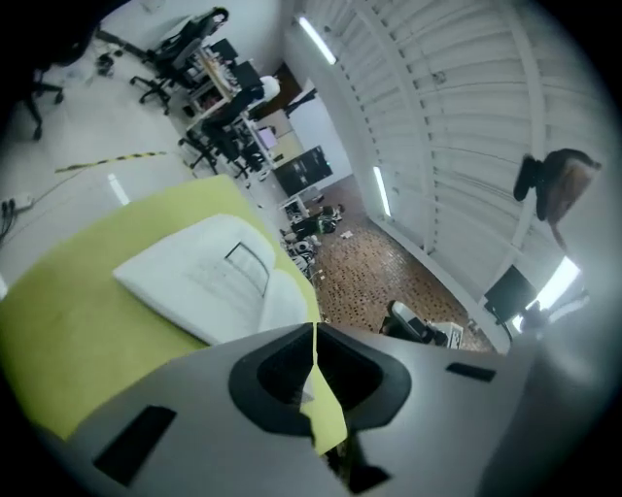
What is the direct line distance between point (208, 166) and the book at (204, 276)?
That's roughly 217.7 cm.
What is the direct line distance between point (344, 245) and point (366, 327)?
That's roughly 233.4 cm.
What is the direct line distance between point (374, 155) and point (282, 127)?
That's roughly 355.7 cm.
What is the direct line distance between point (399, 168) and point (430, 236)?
That's roughly 148.7 cm.
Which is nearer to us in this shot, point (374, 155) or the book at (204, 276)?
The book at (204, 276).
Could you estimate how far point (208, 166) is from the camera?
It's about 152.2 cm away.
